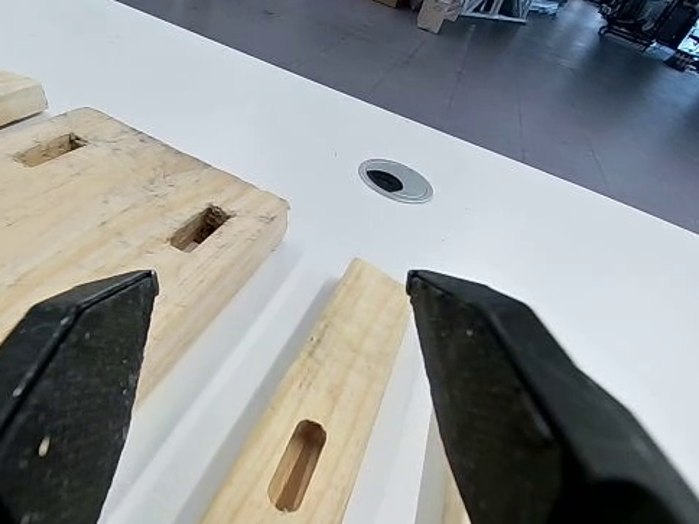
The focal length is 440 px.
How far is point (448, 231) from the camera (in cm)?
30.1
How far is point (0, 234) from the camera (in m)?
0.17
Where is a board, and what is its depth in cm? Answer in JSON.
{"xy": [273, 517], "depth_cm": 12.6}
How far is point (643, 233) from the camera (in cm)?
36.8
